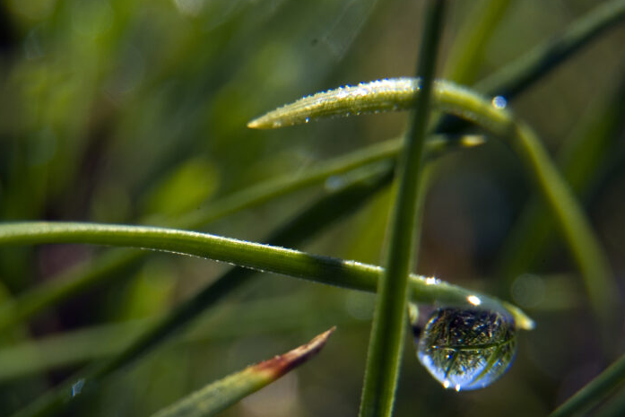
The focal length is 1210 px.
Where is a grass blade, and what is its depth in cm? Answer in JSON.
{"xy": [494, 125], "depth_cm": 3.6}
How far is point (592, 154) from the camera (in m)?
0.048
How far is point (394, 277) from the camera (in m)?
0.029
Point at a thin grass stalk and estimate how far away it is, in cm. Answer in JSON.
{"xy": [94, 373], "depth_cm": 3.6}
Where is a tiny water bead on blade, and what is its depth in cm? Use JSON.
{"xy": [467, 347], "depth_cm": 3.8}
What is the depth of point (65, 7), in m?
0.051
